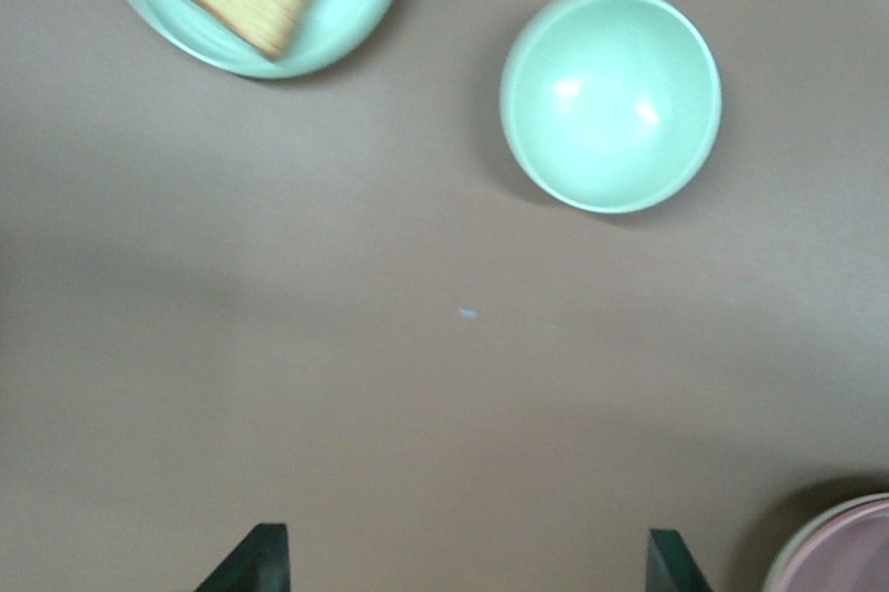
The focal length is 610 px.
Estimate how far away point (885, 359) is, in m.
0.459
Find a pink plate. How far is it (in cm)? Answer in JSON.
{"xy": [870, 578], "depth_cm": 47.6}
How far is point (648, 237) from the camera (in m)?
0.446
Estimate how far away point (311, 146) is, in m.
0.440
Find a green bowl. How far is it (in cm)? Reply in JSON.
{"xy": [612, 99], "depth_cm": 41.8}
